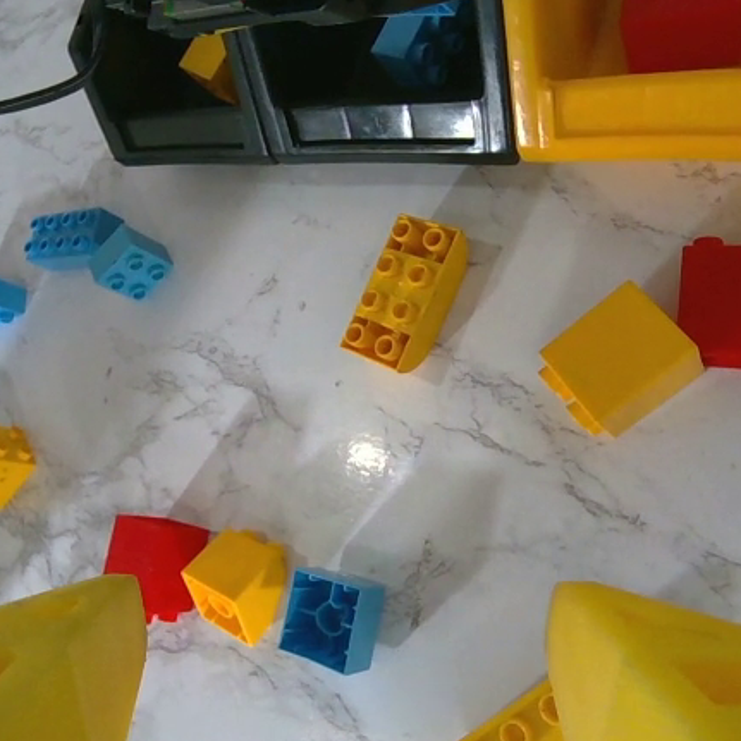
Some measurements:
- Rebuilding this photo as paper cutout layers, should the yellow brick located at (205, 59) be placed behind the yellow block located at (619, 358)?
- yes
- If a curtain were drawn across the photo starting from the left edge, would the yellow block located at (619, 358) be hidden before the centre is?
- no
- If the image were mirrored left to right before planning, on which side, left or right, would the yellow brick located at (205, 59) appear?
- right
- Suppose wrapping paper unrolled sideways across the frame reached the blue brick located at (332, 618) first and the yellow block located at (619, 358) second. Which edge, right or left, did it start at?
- left
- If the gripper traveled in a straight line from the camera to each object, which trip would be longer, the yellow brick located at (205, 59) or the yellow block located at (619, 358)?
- the yellow brick
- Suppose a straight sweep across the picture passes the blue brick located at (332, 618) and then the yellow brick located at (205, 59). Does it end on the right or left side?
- left
